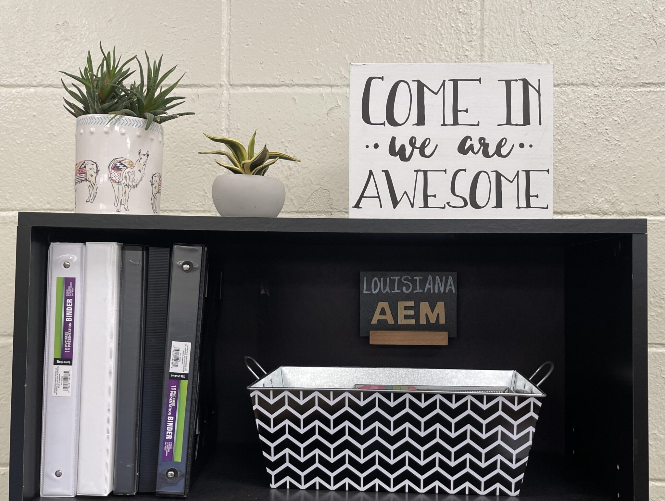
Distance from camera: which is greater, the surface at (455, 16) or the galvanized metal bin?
From the camera's viewpoint, the farther of the surface at (455, 16) and the galvanized metal bin is the surface at (455, 16).
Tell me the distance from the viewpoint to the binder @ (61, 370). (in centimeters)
The estimated depth of the binder @ (61, 370) from the camera is 82.3 cm.
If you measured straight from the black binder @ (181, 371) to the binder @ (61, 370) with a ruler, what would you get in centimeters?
Taking depth into account, the black binder @ (181, 371) and the binder @ (61, 370) are 13.7 cm apart.
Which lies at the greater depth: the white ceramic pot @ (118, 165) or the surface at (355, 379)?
Checking the white ceramic pot @ (118, 165) against the surface at (355, 379), the farther from the camera turns out to be the surface at (355, 379).
